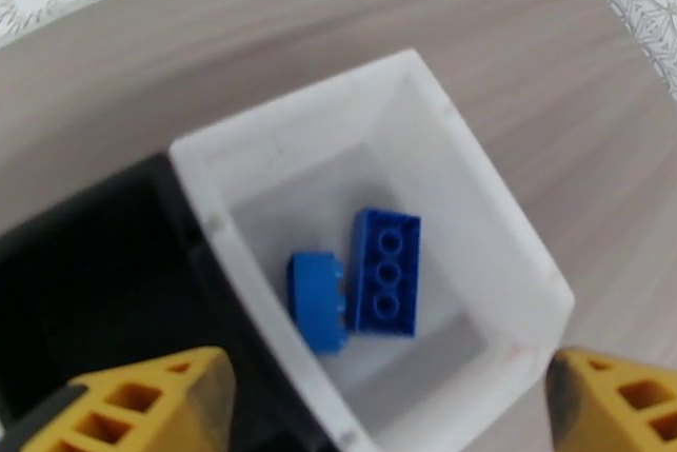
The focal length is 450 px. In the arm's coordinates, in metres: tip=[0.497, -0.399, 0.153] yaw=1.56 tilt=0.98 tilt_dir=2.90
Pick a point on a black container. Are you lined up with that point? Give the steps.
Black container: pixel (55, 299)
Spot straight below the gripper: (330, 375)
Offset right in the image ≈ -0.128 m
Offset up in the image ≈ 0.016 m
Image right, in the arm's axes = (cos(yaw), sin(yaw)) = (cos(1.56), sin(1.56)) = (0.011, 1.000)
Image up, in the arm's axes = (-sin(yaw), cos(yaw)) = (-1.000, 0.011)
Move = offset right · image right + offset up · image up = -0.128 · (0.011, 1.000) + 0.016 · (-1.000, 0.011) = (-0.017, -0.128) m
New position = tip + move = (0.497, -0.399) + (-0.017, -0.128) = (0.480, -0.527) m
Distance to move = √((-0.017)² + (-0.128)²) = 0.129 m
Lined up (within 0.02 m)? 0.129 ≥ 0.02, so no
